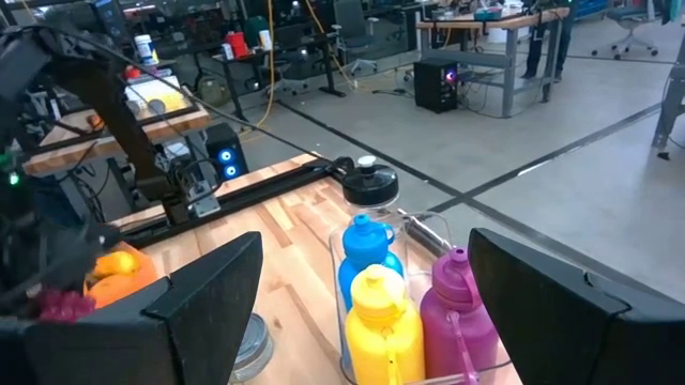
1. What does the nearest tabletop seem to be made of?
It seems to be made of light wood.
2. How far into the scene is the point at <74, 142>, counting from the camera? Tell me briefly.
Maybe 1.48 m.
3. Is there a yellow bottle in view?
Yes, there is.
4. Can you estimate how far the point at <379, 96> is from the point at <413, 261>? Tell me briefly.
Close to 4.11 m.
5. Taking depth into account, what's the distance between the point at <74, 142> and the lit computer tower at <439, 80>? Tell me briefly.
I'd say 2.94 m.
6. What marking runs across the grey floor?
Dark straight lines cross the grey floor.
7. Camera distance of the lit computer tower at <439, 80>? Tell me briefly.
3.36 m, roughly.
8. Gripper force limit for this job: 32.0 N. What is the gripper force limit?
32.0 N
